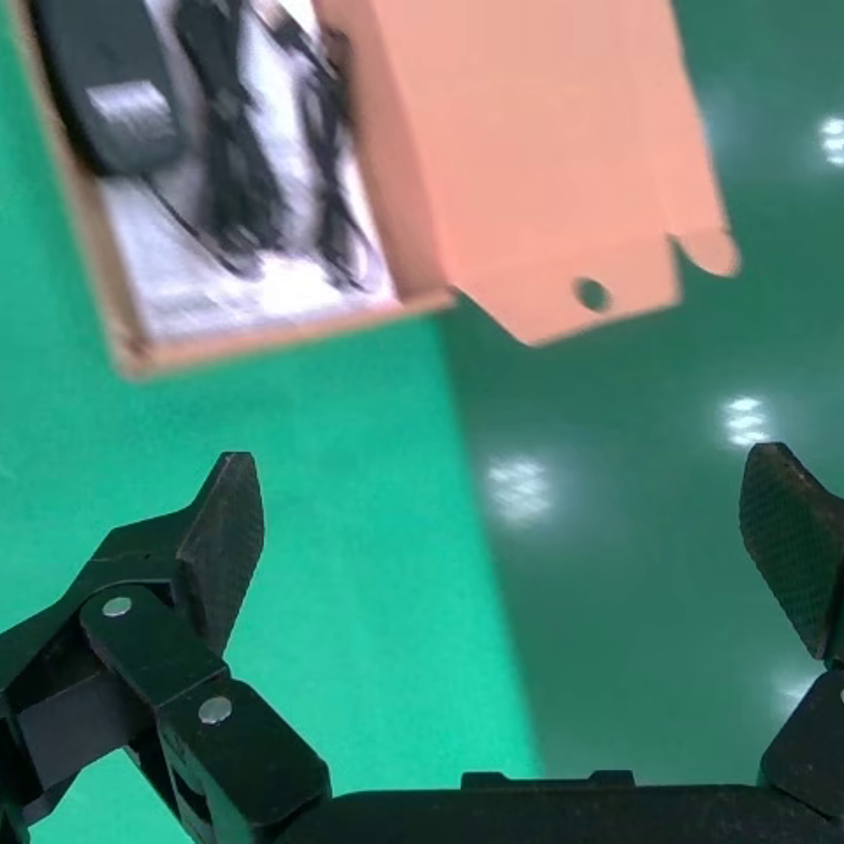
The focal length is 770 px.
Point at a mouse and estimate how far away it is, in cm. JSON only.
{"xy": [97, 34], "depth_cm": 37.3}
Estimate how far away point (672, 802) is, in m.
0.067
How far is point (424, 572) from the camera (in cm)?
45.4
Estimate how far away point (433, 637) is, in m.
0.451
